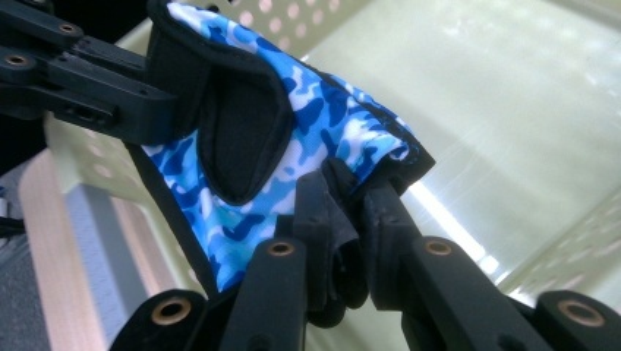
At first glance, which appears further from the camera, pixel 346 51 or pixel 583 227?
pixel 346 51

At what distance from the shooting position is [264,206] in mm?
103

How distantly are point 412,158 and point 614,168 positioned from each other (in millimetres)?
133

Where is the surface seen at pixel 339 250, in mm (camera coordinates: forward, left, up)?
(88, -8, -21)

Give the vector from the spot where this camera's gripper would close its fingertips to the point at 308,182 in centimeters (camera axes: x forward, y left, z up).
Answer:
(-2.3, 0.9, 0.5)

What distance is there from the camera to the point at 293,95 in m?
0.097

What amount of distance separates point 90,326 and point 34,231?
10.1cm

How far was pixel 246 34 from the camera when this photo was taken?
96 millimetres

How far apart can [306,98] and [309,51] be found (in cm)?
15.4

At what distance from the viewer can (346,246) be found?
0.088 meters

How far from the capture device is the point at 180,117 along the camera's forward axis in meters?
0.114

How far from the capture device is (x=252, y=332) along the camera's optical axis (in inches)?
1.85

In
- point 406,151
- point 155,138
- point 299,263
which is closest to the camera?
point 299,263

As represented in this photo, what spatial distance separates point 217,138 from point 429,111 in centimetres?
13.3

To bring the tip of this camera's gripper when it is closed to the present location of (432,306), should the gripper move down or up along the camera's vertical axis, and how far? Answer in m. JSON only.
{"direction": "down", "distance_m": 0.017}

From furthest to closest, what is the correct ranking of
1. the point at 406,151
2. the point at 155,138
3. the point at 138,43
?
1. the point at 138,43
2. the point at 155,138
3. the point at 406,151

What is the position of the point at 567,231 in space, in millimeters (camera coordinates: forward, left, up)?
(147, -120, -26)

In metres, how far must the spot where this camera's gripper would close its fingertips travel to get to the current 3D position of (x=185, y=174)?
0.056

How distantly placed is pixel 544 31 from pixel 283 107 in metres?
0.188

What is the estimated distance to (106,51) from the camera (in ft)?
0.339

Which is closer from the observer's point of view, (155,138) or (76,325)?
(155,138)

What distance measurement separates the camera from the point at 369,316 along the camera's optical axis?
15.7 centimetres

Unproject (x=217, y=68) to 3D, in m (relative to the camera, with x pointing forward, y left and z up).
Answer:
(0.101, 0.029, 0.034)

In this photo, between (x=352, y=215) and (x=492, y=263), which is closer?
(x=352, y=215)

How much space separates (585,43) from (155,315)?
0.243 metres

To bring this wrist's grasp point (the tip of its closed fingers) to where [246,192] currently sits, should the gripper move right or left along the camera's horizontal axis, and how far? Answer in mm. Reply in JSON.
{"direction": "left", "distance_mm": 29}

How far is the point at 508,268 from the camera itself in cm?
14.8
